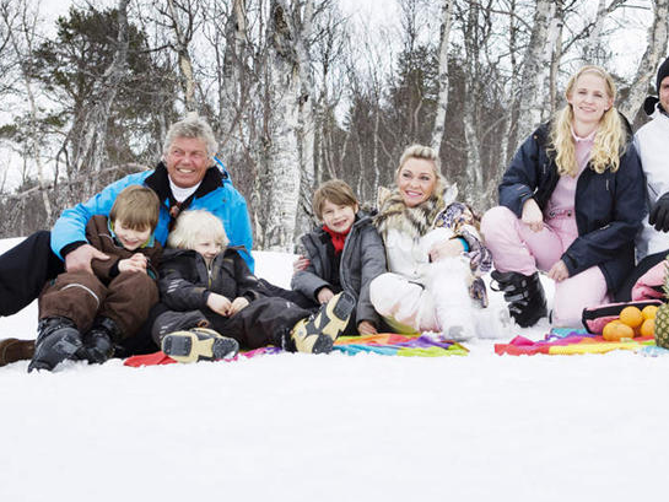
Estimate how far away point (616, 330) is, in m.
2.83
